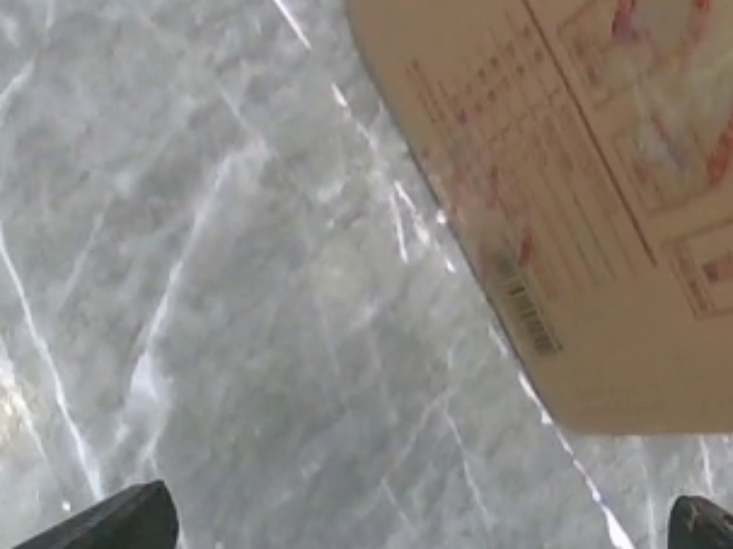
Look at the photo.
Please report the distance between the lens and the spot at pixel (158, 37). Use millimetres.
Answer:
I'd estimate 340 mm.
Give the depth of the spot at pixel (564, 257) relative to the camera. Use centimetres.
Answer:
Its depth is about 28.6 cm.
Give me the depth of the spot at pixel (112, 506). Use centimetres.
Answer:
Roughly 13.1 cm from the viewpoint.
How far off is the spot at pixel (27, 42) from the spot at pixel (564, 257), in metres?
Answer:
I get 0.187 m.
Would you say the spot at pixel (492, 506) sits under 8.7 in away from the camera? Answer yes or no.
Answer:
no
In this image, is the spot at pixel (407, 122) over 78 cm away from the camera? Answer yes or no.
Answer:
no
